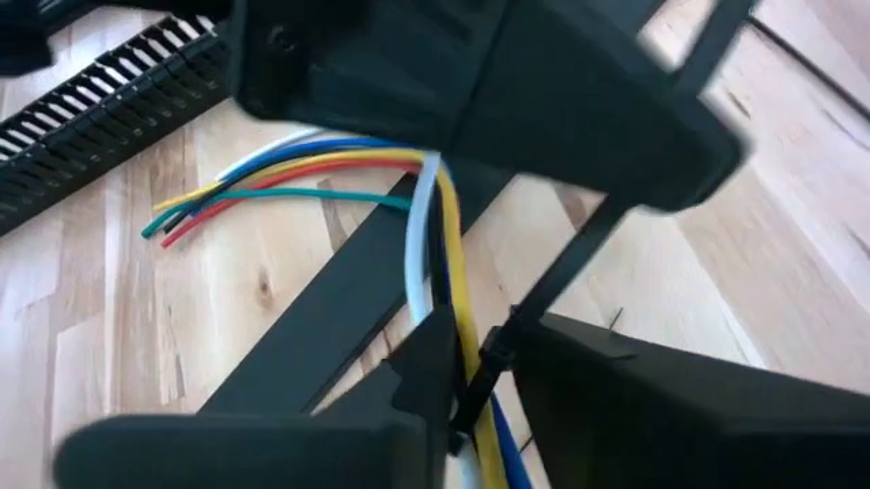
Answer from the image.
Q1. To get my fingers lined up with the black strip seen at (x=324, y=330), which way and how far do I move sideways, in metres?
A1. About 0.074 metres to the left, I think.

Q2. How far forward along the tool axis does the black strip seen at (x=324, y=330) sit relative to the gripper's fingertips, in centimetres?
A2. Roughly 11.8 centimetres.

